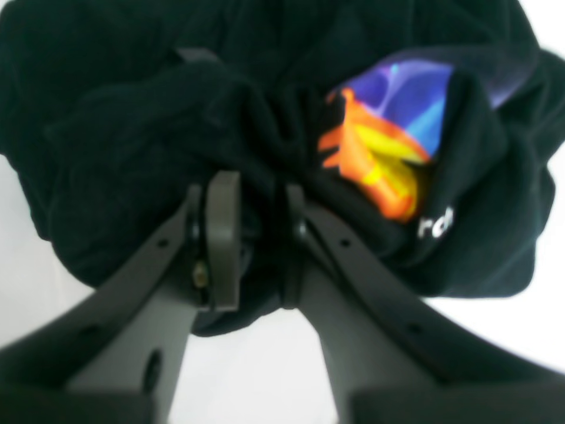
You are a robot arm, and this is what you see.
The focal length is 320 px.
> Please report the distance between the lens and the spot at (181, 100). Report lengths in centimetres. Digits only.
12.8
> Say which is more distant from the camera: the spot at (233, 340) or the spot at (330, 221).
spot at (233, 340)
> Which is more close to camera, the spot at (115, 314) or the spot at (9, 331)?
spot at (115, 314)
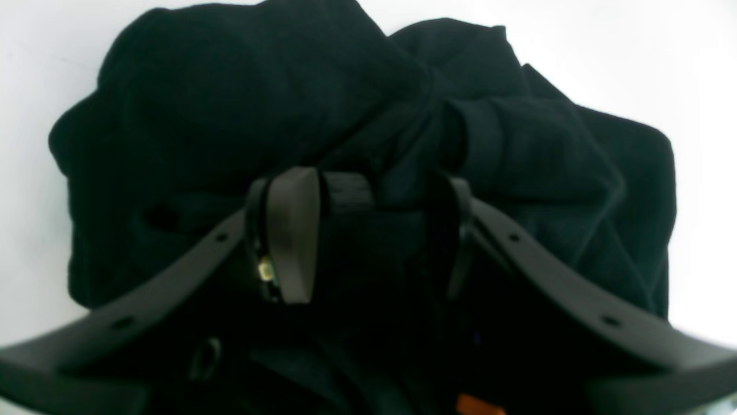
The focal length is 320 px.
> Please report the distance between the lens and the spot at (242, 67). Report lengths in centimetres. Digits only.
13.7
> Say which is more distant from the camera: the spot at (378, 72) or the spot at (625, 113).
spot at (625, 113)
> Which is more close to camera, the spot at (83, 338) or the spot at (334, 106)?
spot at (83, 338)
